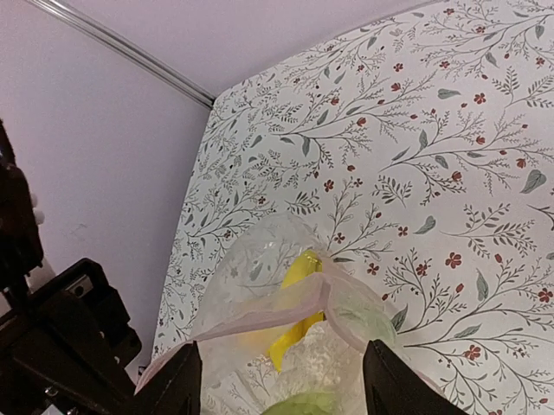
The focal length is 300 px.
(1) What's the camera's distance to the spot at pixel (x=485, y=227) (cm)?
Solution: Roughly 24.8 cm.
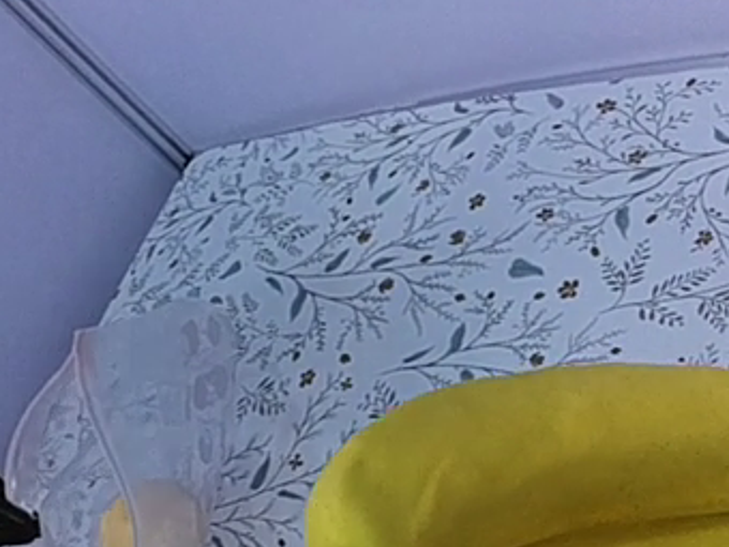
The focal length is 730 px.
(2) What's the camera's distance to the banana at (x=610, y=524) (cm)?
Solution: Roughly 14.1 cm.
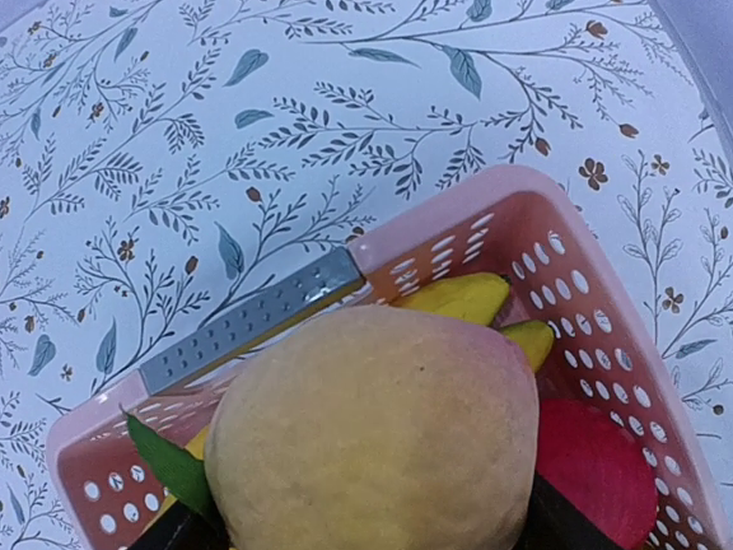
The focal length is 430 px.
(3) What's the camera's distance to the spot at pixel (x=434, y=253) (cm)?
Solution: Roughly 14.2 cm.
